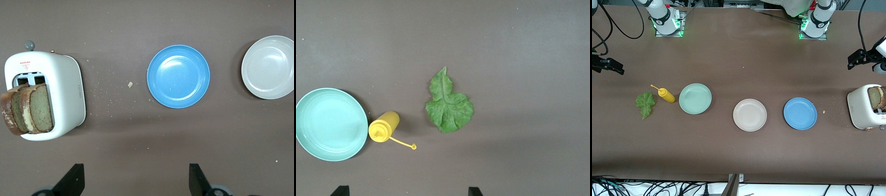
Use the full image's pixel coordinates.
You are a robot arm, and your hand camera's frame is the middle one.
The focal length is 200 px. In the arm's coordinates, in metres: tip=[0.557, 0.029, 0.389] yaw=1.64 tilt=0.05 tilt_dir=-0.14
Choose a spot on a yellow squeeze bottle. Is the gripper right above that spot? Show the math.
Yellow squeeze bottle: at (383, 126)
Going straight down, the gripper lands at: (420, 116)
Gap right in the picture ≈ -0.070 m
Gap up in the picture ≈ 0.005 m (measured parallel to the ground, though from here the point appears below the landing spot)
Picture right, in the arm's axes = (cos(yaw), sin(yaw)) = (cos(1.64), sin(1.64)) = (-0.069, 0.998)
Picture up, in the arm's axes = (-sin(yaw), cos(yaw)) = (-0.998, -0.069)
Move = gap right · picture right + gap up · picture up = -0.070 · (-0.069, 0.998) + 0.005 · (-0.998, -0.069) = (0.000, -0.070) m
Target = tip + move = (0.557, 0.029) + (0.000, -0.070) = (0.557, -0.041) m
Distance to move = √(0.000² + (-0.070)²) = 0.070 m
Lined up (within 0.02 m)? 0.070 ≥ 0.02, so no
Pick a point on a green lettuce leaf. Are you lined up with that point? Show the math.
Green lettuce leaf: at (448, 103)
Going straight down, the gripper lands at: (420, 116)
Gap right in the picture ≈ 0.075 m
Gap up in the picture ≈ 0.036 m
Picture right, in the arm's axes = (cos(yaw), sin(yaw)) = (cos(1.64), sin(1.64)) = (-0.069, 0.998)
Picture up, in the arm's axes = (-sin(yaw), cos(yaw)) = (-0.998, -0.069)
Move = gap right · picture right + gap up · picture up = 0.075 · (-0.069, 0.998) + 0.036 · (-0.998, -0.069) = (-0.041, 0.072) m
Target = tip + move = (0.557, 0.029) + (-0.041, 0.072) = (0.516, 0.101) m
Distance to move = √((-0.041)² + 0.072²) = 0.083 m
Lined up (within 0.02 m)? 0.083 ≥ 0.02, so no
